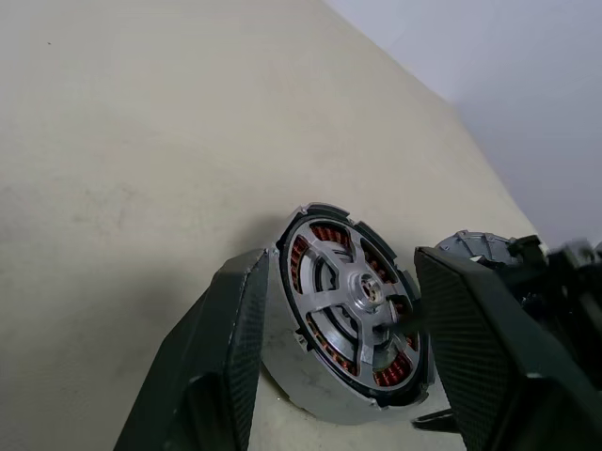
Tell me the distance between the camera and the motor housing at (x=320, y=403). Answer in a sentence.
As far as I can tell, the motor housing at (x=320, y=403) is 12.3 centimetres from the camera.
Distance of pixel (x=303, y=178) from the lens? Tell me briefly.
The range from the camera to pixel (x=303, y=178) is 22.1 centimetres.
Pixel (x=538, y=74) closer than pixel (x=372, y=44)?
No.
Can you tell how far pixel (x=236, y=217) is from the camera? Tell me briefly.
From the lens, pixel (x=236, y=217) is about 16.6 centimetres away.
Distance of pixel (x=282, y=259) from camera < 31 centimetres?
Yes.
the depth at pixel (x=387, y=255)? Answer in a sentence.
As far as I can tell, pixel (x=387, y=255) is 17.9 centimetres from the camera.
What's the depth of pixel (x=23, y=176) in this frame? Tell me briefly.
The distance from the camera to pixel (x=23, y=176) is 11.4 centimetres.
